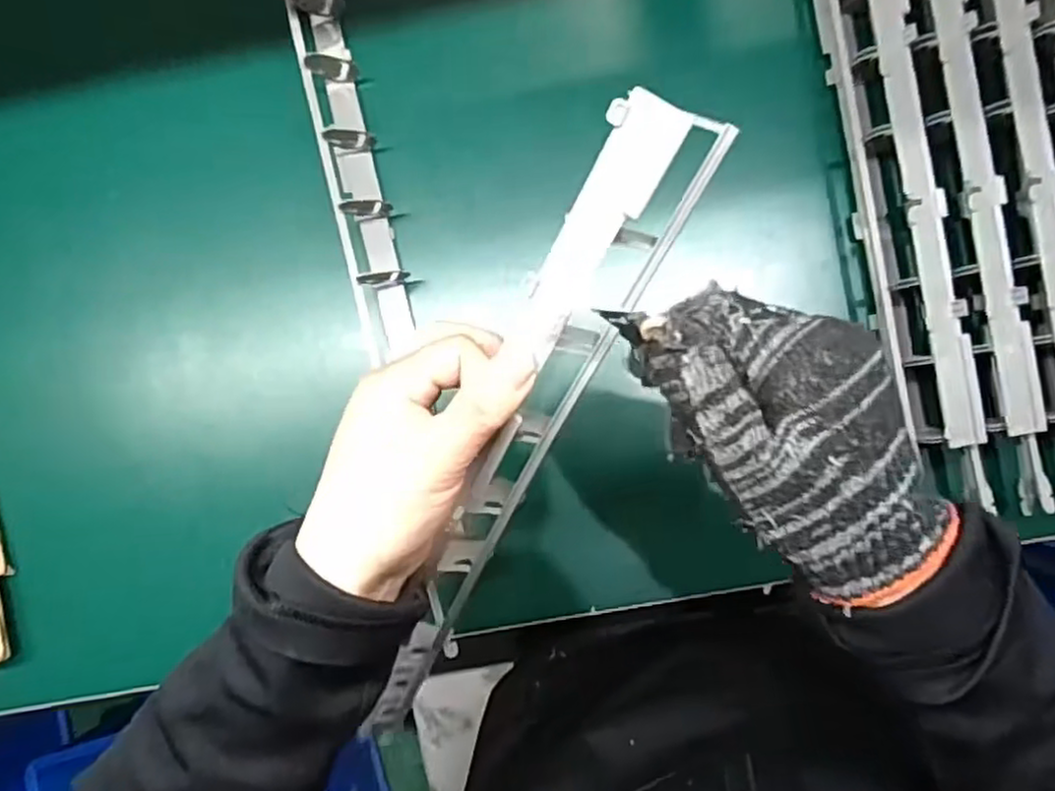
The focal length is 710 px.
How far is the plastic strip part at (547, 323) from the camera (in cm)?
27.5
